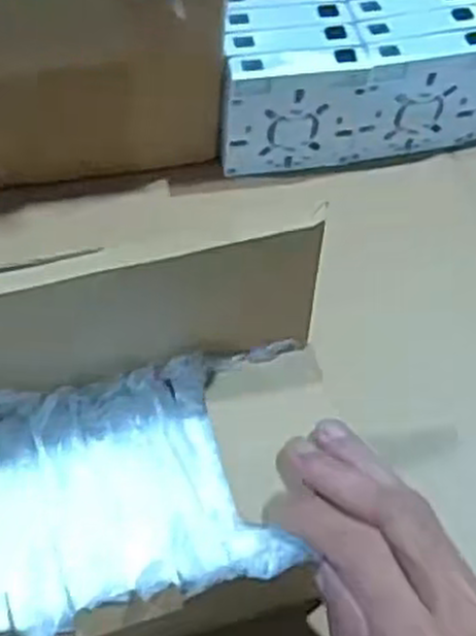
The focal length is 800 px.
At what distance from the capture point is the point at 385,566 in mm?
287

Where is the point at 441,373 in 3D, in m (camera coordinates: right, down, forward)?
(0.135, 0.037, 0.536)

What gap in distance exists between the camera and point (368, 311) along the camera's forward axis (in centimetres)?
56.8

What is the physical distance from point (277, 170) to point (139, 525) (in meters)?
0.30

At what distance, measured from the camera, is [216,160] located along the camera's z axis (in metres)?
0.54

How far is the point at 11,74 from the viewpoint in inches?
17.73

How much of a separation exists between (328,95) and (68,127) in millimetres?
162

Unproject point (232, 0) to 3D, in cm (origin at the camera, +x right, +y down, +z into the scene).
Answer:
(-0.4, -20.3, 50.6)

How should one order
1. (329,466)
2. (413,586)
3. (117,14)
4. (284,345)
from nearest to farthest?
(413,586) < (329,466) < (284,345) < (117,14)

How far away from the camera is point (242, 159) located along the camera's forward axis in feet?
1.73

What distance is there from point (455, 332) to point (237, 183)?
179 mm

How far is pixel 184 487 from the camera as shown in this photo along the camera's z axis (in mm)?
324

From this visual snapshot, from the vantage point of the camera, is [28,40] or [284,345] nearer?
[284,345]

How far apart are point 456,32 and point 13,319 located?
0.33m

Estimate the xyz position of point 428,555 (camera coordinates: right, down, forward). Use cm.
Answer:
(6.7, 8.4, 28.7)

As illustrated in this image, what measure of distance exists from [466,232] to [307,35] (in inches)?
6.62

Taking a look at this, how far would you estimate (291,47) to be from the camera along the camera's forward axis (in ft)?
1.59

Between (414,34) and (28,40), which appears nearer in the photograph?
(28,40)

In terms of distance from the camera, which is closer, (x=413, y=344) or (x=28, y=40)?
(x=28, y=40)

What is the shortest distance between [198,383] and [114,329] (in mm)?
58

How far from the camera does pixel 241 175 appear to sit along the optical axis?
54.1 cm

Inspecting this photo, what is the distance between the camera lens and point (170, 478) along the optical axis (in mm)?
326

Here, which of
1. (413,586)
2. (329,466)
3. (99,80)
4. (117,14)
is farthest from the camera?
(99,80)
